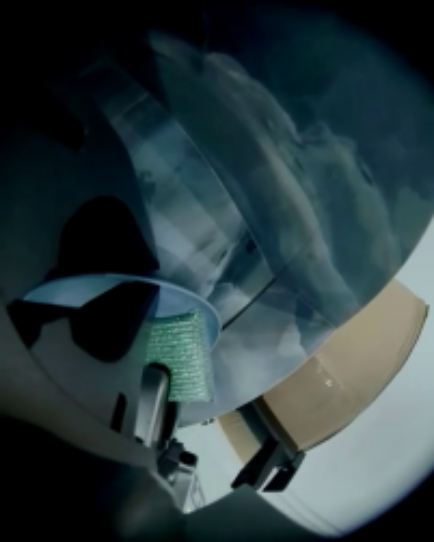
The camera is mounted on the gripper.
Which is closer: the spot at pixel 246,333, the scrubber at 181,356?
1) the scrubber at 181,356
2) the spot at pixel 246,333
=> 1)
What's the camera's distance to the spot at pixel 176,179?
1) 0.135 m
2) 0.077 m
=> 2)
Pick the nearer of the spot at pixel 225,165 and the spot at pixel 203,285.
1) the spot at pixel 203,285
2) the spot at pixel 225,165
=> 2)
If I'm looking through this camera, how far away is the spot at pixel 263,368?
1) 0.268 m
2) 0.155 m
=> 2)
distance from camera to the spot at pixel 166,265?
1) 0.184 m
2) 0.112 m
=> 2)
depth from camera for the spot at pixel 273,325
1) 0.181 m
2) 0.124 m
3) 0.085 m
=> 1)
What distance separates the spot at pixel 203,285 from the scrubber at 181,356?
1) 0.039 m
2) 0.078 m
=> 2)
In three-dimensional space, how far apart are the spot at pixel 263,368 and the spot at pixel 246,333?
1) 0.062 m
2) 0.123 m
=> 1)
